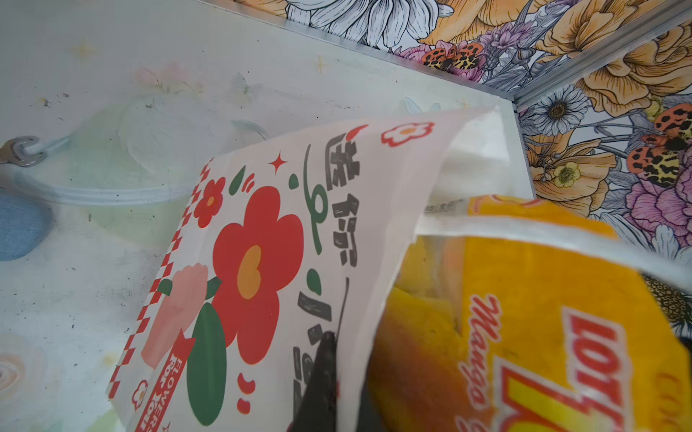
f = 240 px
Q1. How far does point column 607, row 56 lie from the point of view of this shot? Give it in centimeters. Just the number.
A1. 57.0

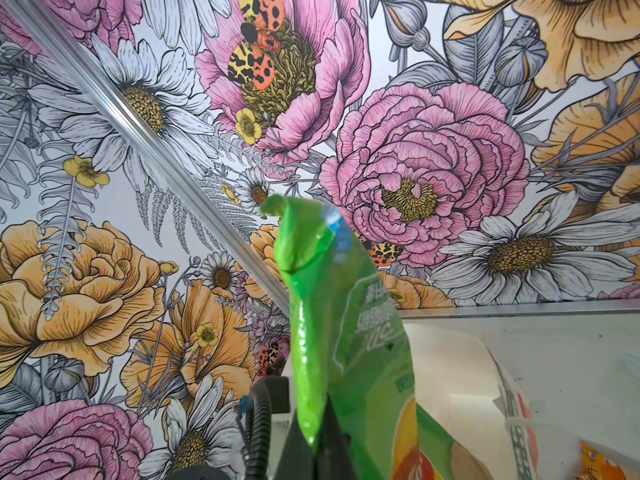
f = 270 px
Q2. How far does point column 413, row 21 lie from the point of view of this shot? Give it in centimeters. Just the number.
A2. 36.2

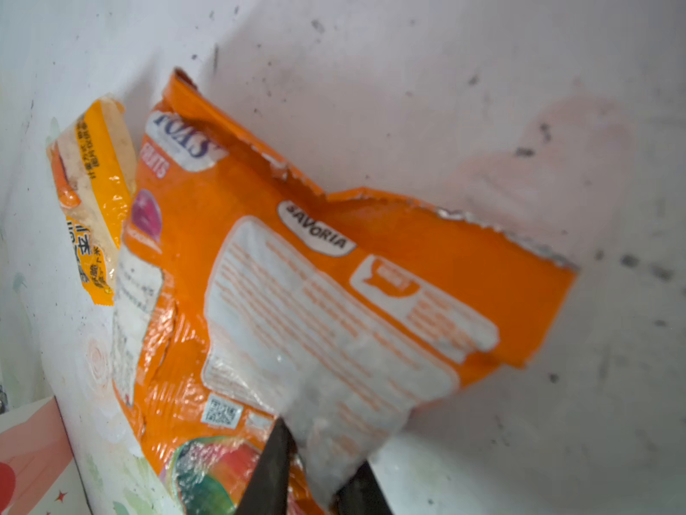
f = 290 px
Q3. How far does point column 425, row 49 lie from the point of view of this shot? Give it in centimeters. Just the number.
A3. 8.4

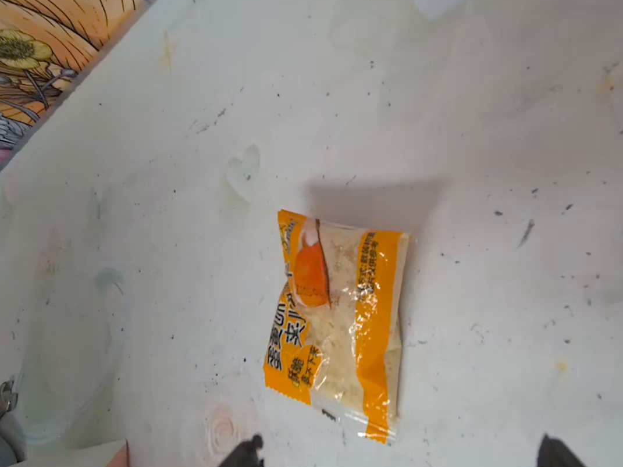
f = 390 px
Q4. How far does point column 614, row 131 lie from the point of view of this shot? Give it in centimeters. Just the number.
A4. 12.5

